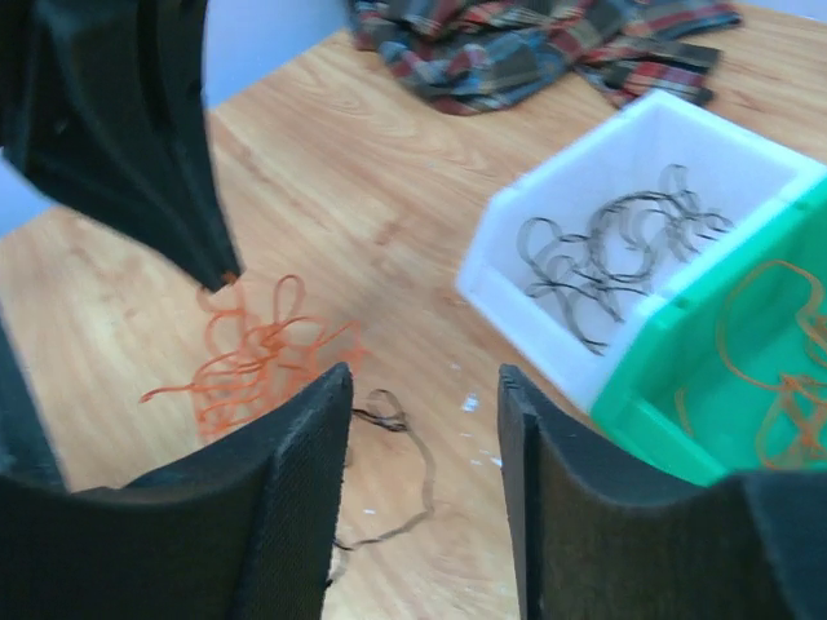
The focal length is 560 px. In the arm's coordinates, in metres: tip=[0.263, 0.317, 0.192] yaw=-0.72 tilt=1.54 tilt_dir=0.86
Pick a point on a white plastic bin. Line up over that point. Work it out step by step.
White plastic bin: pixel (748, 175)
Where the gripper would land: (499, 556)
Offset right in the picture ≈ 0.166 m
Offset up in the picture ≈ 0.188 m
Picture right, in the arm's axes = (cos(yaw), sin(yaw)) = (cos(-0.72), sin(-0.72)) = (0.752, -0.659)
Picture up, in the arm's axes = (-sin(yaw), cos(yaw)) = (0.659, 0.752)
Move = offset right × picture right + offset up × picture up = 0.166 × (0.752, -0.659) + 0.188 × (0.659, 0.752) = (0.249, 0.032) m
Target = tip + move = (0.263, 0.317) + (0.249, 0.032) = (0.512, 0.349) m
Length of the move = √(0.249² + 0.032²) = 0.251 m
Lined up already (within 0.02 m)? 0.251 ≥ 0.02, so no
